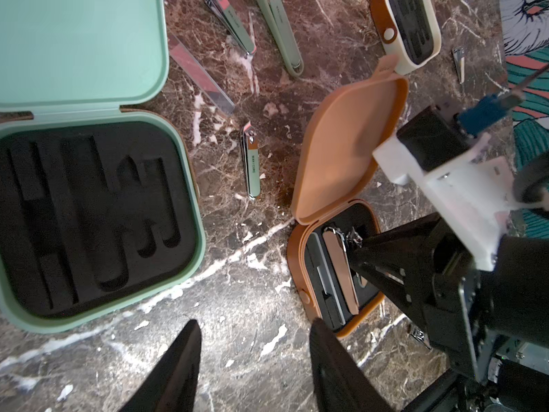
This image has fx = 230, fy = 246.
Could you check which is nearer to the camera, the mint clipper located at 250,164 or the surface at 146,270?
surface at 146,270
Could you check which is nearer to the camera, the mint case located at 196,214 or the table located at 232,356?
mint case
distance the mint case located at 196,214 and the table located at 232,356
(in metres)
0.113
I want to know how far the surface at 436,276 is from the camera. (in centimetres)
14.7
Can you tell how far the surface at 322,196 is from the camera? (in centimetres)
20.5
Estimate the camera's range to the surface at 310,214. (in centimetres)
20.7
